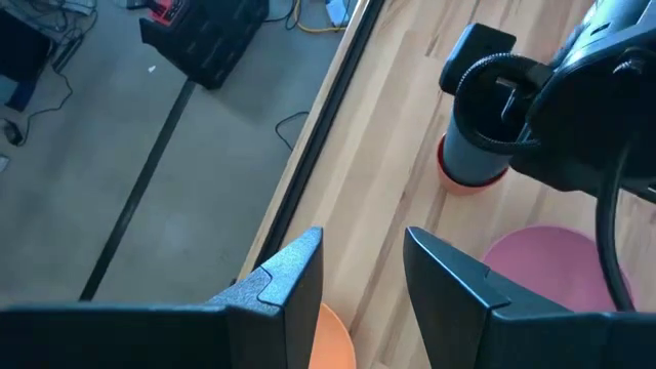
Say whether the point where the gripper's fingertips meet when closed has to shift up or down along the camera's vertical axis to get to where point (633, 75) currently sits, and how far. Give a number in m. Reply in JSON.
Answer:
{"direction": "up", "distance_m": 0.060}

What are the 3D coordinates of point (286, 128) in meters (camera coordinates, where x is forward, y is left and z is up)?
(1.459, 0.195, 0.261)

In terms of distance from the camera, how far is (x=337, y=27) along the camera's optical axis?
4.888 feet

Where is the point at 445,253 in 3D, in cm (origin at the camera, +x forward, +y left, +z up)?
(8.3, -2.9, -1.6)

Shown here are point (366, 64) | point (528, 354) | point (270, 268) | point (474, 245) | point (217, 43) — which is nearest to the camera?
point (528, 354)

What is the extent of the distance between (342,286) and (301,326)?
41.6cm

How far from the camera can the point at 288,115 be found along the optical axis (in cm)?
147.1

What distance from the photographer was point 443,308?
76 millimetres

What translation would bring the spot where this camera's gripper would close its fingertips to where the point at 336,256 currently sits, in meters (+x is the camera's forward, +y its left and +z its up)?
(0.373, 0.002, -0.081)

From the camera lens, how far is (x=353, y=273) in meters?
0.472

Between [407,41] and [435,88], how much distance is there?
9.5cm

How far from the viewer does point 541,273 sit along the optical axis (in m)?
0.401

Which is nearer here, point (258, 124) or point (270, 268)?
point (270, 268)

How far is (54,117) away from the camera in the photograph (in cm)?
181.6

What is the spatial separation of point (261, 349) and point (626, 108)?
161 mm

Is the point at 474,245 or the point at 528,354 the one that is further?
the point at 474,245

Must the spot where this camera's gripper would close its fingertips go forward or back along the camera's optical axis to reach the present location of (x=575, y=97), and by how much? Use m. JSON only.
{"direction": "forward", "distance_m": 0.031}

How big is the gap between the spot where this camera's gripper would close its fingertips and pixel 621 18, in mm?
135

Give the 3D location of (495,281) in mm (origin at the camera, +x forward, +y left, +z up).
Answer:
(68, -34, -19)

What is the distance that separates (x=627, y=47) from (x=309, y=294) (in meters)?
0.139

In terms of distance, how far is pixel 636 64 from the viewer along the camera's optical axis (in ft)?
0.382

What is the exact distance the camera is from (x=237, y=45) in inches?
60.23

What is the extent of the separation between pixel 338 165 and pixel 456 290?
444 millimetres

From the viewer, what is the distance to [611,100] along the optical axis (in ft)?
0.430

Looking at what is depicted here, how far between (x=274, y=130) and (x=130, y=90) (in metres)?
0.869

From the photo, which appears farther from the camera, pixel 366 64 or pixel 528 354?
pixel 366 64

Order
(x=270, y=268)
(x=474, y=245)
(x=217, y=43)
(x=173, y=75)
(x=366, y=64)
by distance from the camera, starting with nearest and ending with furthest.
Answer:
(x=270, y=268) → (x=474, y=245) → (x=366, y=64) → (x=217, y=43) → (x=173, y=75)
